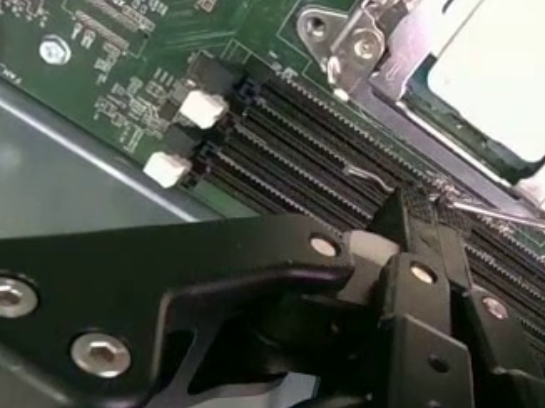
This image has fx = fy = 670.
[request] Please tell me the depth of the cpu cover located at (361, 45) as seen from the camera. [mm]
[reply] 166 millimeters
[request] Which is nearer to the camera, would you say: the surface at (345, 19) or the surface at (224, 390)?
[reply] the surface at (224, 390)
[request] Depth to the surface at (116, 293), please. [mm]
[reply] 82 millimeters
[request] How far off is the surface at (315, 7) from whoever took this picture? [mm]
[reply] 169 millimeters
